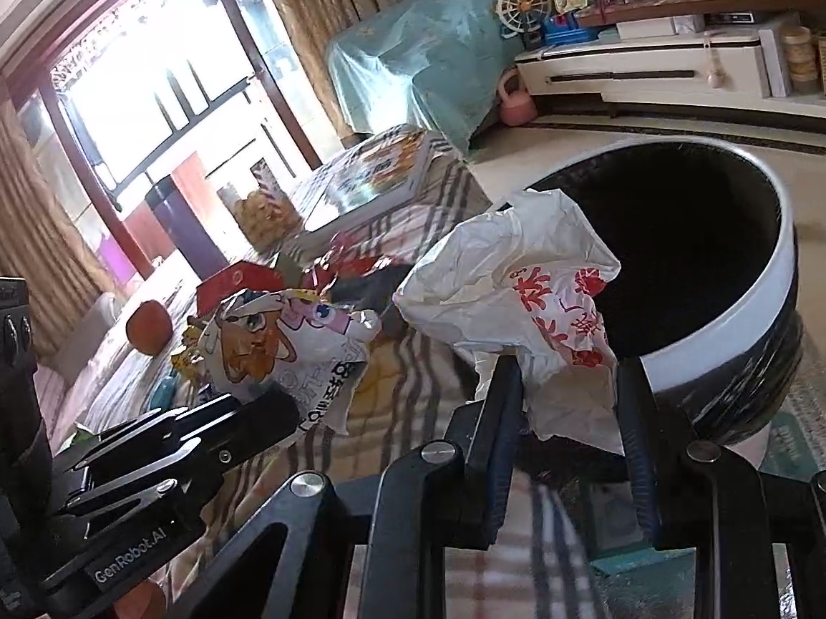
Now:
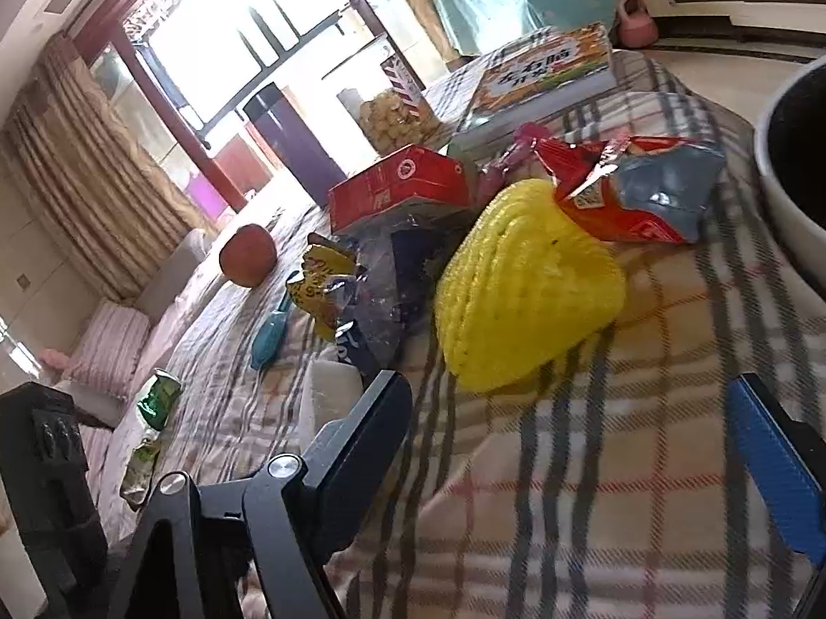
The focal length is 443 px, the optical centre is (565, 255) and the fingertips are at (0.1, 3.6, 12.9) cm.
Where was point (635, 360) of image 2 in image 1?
[357, 413]
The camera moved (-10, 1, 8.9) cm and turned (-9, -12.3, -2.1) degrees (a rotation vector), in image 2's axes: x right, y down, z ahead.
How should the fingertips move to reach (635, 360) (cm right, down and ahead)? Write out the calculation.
In image 1: (357, 413)
Lens distortion: too large to triangulate
Depth by eye: about 16.7 cm
Right of the camera: about 2.8 cm
Down from the camera: about 4.1 cm
From the fingertips = (right, down, depth) - fingertips = (2.8, 4.1, 16.7) - (0.1, 3.6, 12.9) = (2.7, 0.5, 3.8) cm
Would closing now pinch that exact spot? no
